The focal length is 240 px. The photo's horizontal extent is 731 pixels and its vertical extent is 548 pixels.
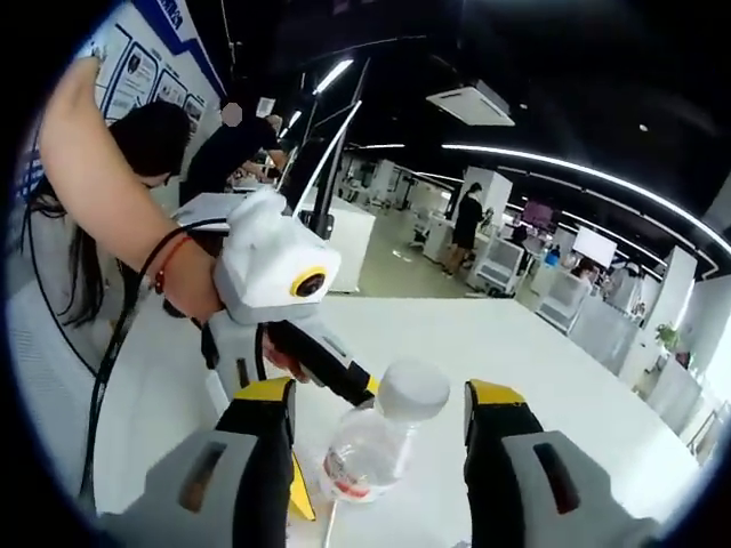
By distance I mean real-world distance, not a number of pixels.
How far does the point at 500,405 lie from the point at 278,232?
14.5cm

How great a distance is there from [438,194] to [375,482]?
5.508 meters

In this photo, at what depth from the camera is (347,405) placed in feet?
0.894

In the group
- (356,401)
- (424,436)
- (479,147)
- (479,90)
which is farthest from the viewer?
(479,147)

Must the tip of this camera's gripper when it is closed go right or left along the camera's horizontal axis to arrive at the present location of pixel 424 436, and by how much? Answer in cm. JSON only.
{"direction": "right", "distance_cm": 4.8}

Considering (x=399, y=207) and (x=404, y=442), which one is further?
(x=399, y=207)

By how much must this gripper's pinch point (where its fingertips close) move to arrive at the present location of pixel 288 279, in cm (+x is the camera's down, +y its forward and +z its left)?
(-5.5, 0.8, 6.4)

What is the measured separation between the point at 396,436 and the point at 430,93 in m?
3.691

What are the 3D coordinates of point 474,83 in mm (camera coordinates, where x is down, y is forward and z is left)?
(-2201, 1894, -1104)

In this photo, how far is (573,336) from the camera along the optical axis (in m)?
1.005

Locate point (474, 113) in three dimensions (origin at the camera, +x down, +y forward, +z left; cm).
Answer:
(-226.5, 255.0, -134.2)

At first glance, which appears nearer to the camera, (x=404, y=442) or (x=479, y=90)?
(x=404, y=442)

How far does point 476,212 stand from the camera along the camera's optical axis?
3.212m

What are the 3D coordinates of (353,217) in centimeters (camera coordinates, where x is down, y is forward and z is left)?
(-47.8, 185.7, 18.5)

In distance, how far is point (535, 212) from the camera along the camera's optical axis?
290.3 cm

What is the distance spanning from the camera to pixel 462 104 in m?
2.424

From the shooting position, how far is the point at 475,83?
189.6 cm

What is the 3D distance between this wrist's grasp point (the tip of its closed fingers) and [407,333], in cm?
35.3

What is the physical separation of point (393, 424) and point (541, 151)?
462.4 cm

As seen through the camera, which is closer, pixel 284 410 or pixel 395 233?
pixel 284 410

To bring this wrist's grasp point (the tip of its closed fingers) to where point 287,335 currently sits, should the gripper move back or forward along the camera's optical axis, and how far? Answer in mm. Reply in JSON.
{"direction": "forward", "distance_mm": 51}

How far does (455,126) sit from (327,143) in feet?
14.665

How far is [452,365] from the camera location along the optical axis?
40.6cm

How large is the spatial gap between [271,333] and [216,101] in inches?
184.05

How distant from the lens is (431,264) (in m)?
3.893

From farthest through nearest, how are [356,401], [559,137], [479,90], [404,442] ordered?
[559,137] > [479,90] > [356,401] > [404,442]

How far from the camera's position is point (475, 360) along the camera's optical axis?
0.441m
